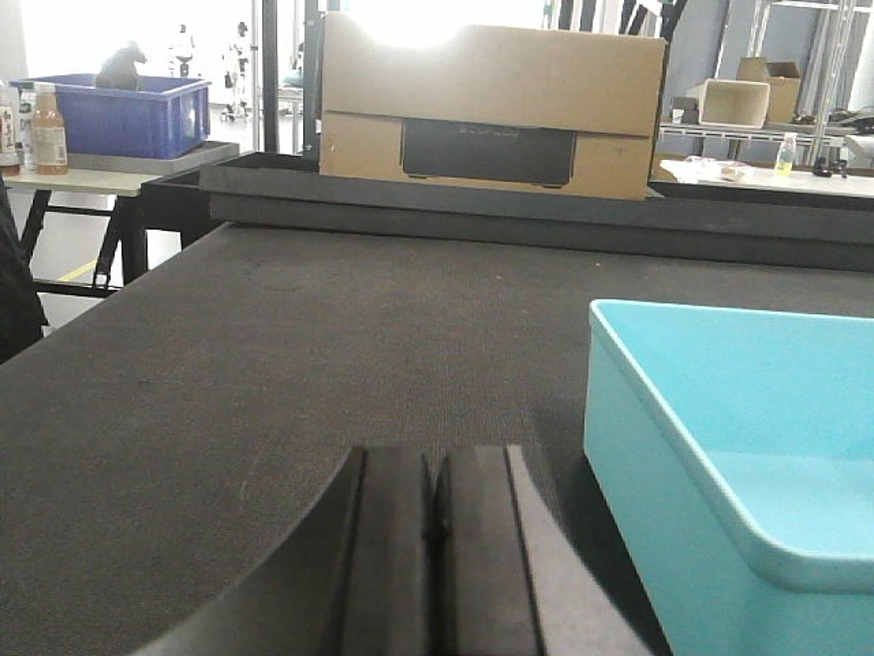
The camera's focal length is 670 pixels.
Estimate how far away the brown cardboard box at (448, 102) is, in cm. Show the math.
Physical size: about 46.4 cm
Endpoints: (322, 93), (656, 119)
Apparent size = sqrt((656 - 322)^2 + (119 - 93)^2) = 335 px
Distance = focal length * physical size / apparent size = 670 * 46.4 / 335 = 92.8 cm
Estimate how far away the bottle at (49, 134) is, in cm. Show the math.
Physical size: about 18.0 cm
Endpoints: (49, 84), (49, 174)
Apparent size = 174 - 84 = 90 px
Distance = focal length * physical size / apparent size = 670 * 18.0 / 90 = 134.0 cm
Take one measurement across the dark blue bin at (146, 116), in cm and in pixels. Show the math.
Physical size: about 34.5 cm
Endpoints: (63, 114), (208, 119)
Apparent size = sqrt((208 - 63)^2 + (119 - 114)^2) = 145 px
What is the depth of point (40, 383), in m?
0.499
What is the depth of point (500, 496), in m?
0.092
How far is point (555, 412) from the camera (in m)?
0.505
